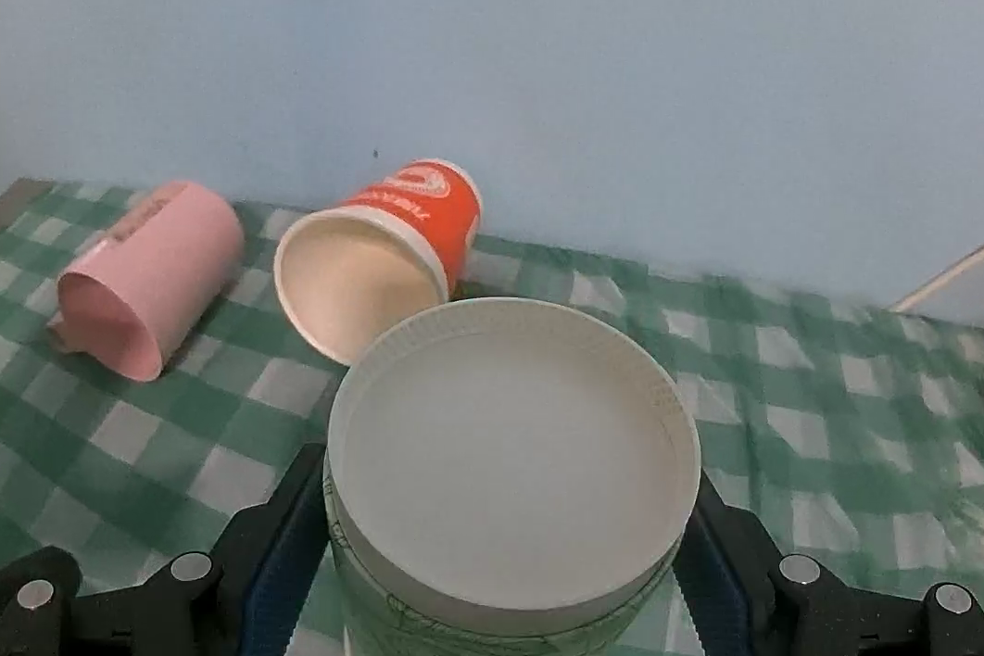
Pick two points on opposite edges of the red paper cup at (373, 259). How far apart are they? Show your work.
Physical size ≈ 12.1 cm
Edges: (288, 316), (477, 190)
Size in the image = sqrt((477 - 288)^2 + (316 - 190)^2) = 227 px
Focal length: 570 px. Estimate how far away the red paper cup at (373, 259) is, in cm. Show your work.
Depth = focal length * physical size / size in the image = 570 * 12.1 / 227 = 30.4 cm
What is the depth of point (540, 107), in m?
0.300
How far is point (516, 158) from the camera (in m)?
0.325
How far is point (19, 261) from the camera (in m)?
0.319
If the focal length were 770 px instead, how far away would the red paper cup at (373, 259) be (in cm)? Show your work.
Depth = focal length * physical size / size in the image = 770 * 12.1 / 227 = 41.0 cm
